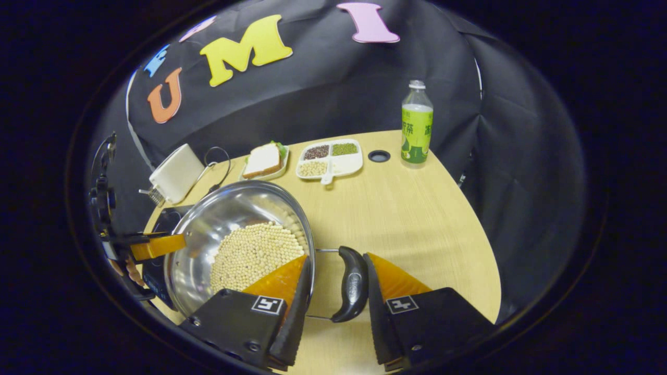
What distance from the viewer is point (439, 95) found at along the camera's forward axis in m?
0.437

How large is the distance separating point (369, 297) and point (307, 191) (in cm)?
28.5

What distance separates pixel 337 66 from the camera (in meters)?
0.417

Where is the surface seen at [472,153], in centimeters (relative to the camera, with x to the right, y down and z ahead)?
(67.7, -20.9, 60.0)

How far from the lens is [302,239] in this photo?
200mm

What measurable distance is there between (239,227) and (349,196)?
20.9cm

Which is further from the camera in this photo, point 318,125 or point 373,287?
point 318,125

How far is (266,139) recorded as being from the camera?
0.619 metres

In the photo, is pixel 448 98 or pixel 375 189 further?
pixel 448 98

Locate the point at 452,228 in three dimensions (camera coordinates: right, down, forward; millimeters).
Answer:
(187, 68, 215)

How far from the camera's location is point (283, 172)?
1.366 feet

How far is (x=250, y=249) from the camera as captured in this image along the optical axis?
223 millimetres

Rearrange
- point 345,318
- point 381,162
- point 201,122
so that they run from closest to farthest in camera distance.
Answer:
point 345,318 → point 381,162 → point 201,122

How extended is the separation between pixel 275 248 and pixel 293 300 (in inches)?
5.89

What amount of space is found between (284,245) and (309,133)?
52.7 cm

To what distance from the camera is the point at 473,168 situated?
2.037ft

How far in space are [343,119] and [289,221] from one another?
50.7cm

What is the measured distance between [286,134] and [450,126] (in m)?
0.674

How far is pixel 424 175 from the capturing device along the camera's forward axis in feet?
1.028

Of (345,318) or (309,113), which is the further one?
(309,113)

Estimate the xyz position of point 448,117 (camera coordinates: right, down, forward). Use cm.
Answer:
(45.6, -33.6, 49.8)

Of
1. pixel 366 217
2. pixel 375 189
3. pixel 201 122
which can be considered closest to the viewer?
pixel 366 217

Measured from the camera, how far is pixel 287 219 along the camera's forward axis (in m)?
0.221
